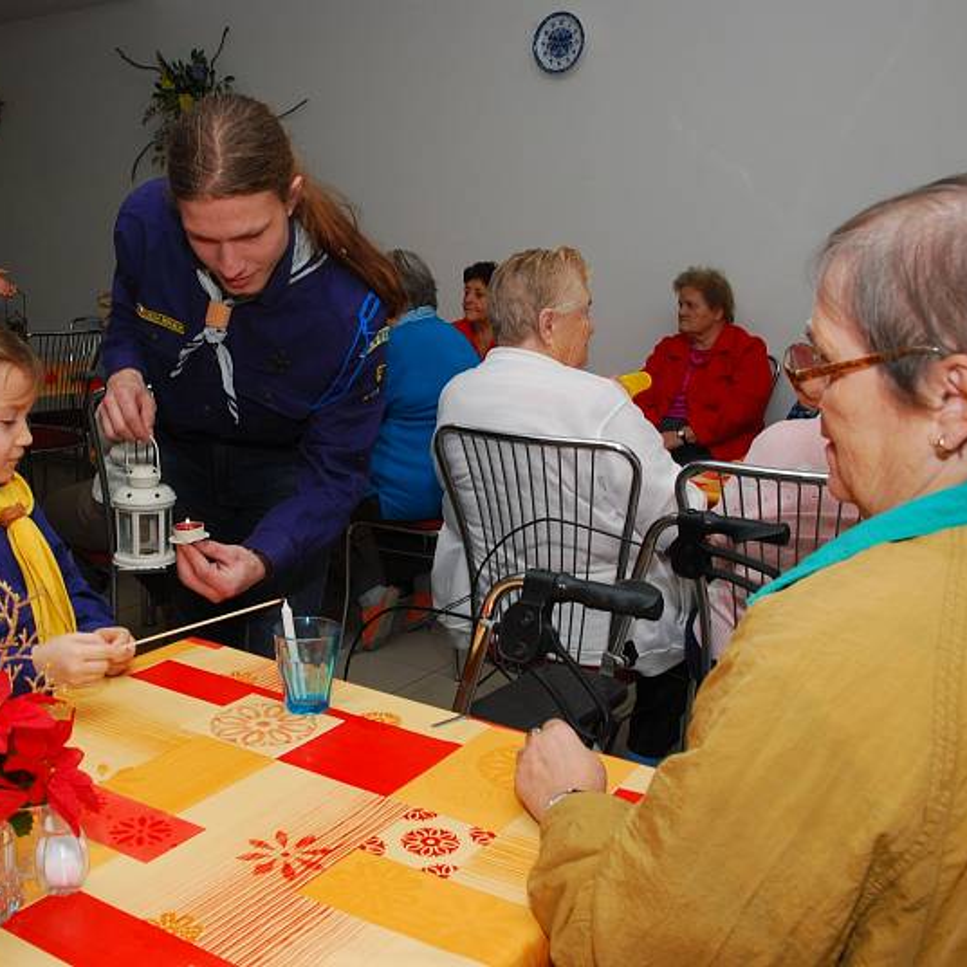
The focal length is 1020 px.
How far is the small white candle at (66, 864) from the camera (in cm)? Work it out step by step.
Edges: (62, 834), (62, 894)
Real size ≈ 5.6 cm
Apparent size = 894 − 834 = 60 px
Distance = focal length × real size / apparent size = 1020 × 5.6 / 60 = 95.2 cm
